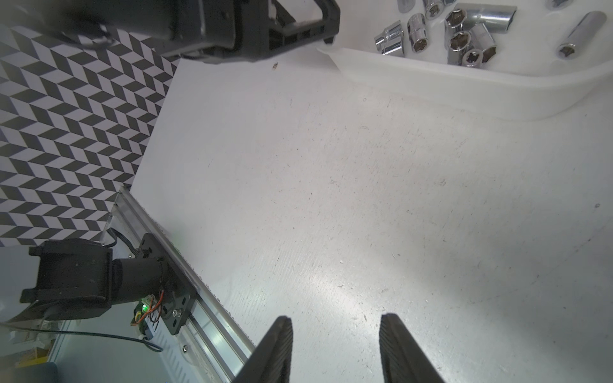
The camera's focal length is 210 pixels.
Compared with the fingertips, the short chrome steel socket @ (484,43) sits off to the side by 13.6 centimetres right.
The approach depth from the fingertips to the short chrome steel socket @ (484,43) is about 15.6 centimetres.
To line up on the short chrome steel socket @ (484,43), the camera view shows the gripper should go up.
